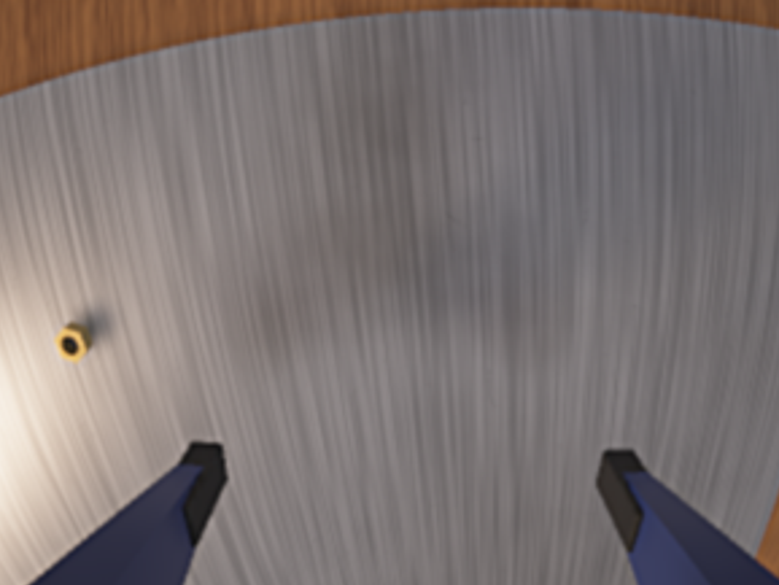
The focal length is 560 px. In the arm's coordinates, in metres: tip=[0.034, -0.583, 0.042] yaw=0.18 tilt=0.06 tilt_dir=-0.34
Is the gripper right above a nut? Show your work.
Nut: pixel (66, 343)
Where the gripper would land: (406, 394)
Offset right in the picture ≈ -0.098 m
Offset up in the picture ≈ 0.015 m
Picture right, in the arm's axes = (cos(yaw), sin(yaw)) = (cos(0.18), sin(0.18)) = (0.984, 0.179)
Picture up, in the arm's axes = (-sin(yaw), cos(yaw)) = (-0.179, 0.984)
Move = offset right × picture right + offset up × picture up = -0.098 × (0.984, 0.179) + 0.015 × (-0.179, 0.984) = (-0.099, -0.003) m
Goal = tip + move = (0.034, -0.583) + (-0.099, -0.003) = (-0.065, -0.586) m
Length of the move = √((-0.099)² + (-0.003)²) = 0.099 m
Lined up (within 0.02 m)? 0.099 ≥ 0.02, so no
